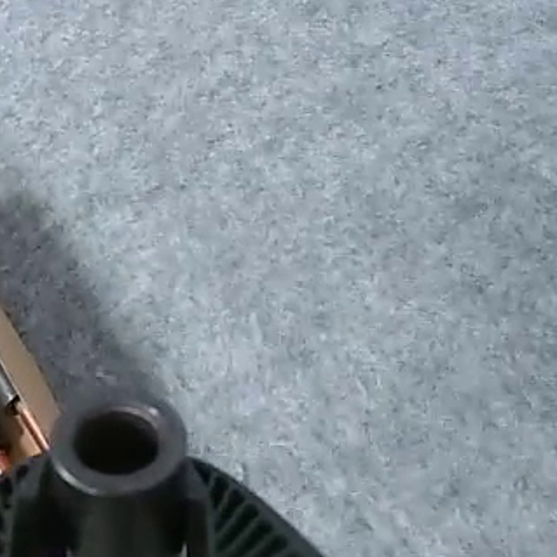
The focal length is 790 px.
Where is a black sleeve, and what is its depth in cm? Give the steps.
Pixel: (123, 552)
Opposite edges: (58, 509), (189, 509)
Apparent size = 189 - 58 = 131 px
Actual size ≈ 2.0 cm
Depth = focal length · actual size / apparent size = 790 · 2.0 / 131 = 12.1 cm
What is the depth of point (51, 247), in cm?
35.8
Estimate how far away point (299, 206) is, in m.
0.321
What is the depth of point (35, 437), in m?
0.309
